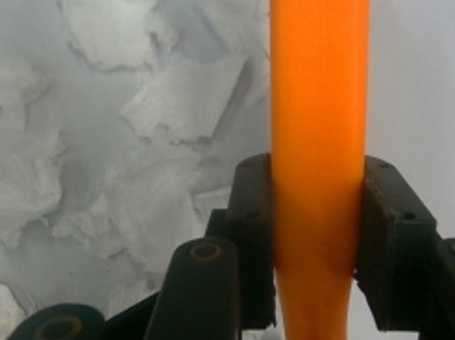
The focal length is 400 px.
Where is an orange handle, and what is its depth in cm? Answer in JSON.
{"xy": [320, 63], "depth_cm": 8.3}
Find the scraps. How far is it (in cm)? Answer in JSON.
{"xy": [108, 19], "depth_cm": 19.3}
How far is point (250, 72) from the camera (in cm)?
19.9
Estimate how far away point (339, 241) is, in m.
0.091
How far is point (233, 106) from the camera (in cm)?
19.7
